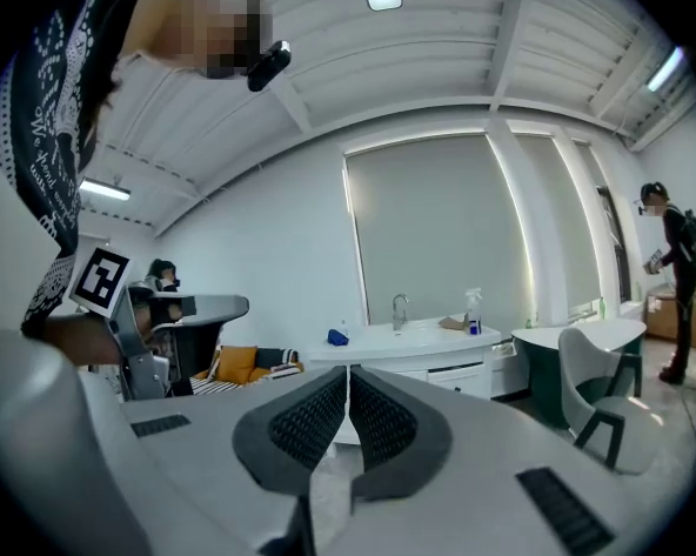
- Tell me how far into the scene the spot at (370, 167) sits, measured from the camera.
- 157.6 cm
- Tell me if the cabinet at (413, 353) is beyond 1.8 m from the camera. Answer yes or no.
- no
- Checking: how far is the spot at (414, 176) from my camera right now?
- 145.2 cm
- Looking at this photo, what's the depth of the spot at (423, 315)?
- 136.9 cm
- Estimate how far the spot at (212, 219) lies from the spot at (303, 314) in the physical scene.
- 189.0 cm
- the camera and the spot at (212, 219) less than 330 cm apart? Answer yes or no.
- yes
